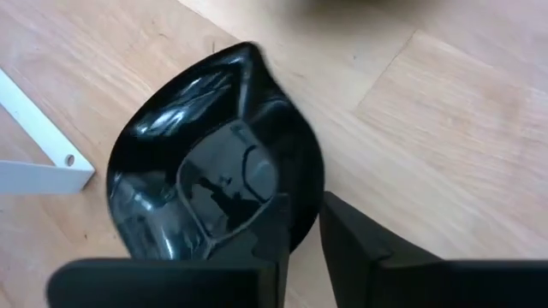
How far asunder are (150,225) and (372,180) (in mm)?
97

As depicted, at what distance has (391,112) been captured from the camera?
4.71 inches

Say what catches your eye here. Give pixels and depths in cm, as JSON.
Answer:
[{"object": "glossy black teardrop-shaped mini plate", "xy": [214, 171], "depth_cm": 12.2}]

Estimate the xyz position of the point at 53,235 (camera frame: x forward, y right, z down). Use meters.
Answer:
(0.157, -0.126, 0.046)

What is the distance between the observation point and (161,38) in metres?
0.16

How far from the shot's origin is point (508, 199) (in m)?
0.10

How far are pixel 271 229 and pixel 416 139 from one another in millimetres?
78

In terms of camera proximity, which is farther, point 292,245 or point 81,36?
point 81,36

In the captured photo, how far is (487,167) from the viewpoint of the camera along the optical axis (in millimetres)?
106

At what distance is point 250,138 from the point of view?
0.402 ft

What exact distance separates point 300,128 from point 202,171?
4.7 cm

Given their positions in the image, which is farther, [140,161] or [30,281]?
[30,281]

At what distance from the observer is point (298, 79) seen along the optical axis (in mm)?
134

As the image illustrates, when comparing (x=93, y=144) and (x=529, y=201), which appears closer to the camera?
(x=529, y=201)

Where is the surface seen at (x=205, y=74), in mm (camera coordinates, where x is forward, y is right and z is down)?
(128, -32, -38)

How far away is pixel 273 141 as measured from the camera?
12.1 centimetres

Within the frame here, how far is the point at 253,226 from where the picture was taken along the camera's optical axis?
0.246 feet

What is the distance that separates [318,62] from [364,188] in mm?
63
